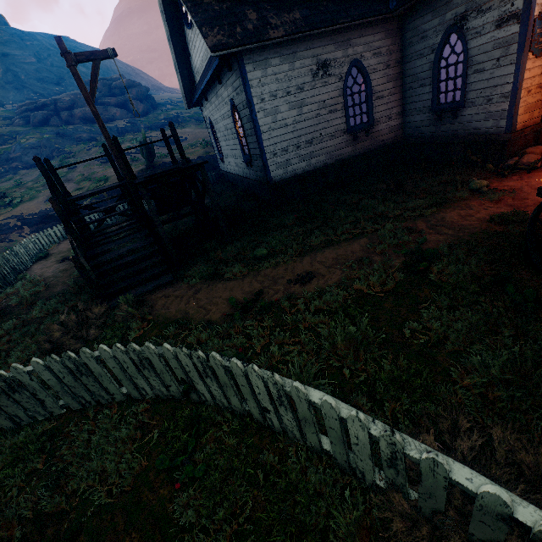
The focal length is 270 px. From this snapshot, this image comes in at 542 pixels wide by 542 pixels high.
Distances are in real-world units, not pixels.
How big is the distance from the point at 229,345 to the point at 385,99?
35.6ft

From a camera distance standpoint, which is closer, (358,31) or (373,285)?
(373,285)

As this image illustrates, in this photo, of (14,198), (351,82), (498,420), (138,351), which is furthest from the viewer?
(14,198)

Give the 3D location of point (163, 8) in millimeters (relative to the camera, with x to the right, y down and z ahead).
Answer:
(-4825, -11750, 12109)

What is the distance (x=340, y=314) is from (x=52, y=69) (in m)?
74.5

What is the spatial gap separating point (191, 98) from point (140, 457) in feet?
61.2

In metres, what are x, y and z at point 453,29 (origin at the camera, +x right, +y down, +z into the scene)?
(5.34, -7.07, 7.93)

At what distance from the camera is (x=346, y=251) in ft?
20.1

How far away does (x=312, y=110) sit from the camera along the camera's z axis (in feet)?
31.0

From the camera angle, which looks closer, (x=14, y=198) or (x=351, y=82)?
(x=351, y=82)

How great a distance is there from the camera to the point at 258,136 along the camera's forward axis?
30.0 ft

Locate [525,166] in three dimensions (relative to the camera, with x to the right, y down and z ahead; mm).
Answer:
(7058, -2901, 7516)

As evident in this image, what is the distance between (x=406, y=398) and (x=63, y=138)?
141 feet

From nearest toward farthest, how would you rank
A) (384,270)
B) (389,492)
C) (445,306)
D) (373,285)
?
1. (389,492)
2. (445,306)
3. (373,285)
4. (384,270)

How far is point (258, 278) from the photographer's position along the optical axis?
19.8ft

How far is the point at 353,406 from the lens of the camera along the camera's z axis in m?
2.99

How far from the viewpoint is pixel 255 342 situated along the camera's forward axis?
13.8 ft

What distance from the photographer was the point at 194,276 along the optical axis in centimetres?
680

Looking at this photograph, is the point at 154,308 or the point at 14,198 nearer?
the point at 154,308

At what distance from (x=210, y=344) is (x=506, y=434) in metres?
3.60

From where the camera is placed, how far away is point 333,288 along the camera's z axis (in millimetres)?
4930

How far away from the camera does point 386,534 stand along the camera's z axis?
74.0 inches

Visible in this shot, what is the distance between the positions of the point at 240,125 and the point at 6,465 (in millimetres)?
11320
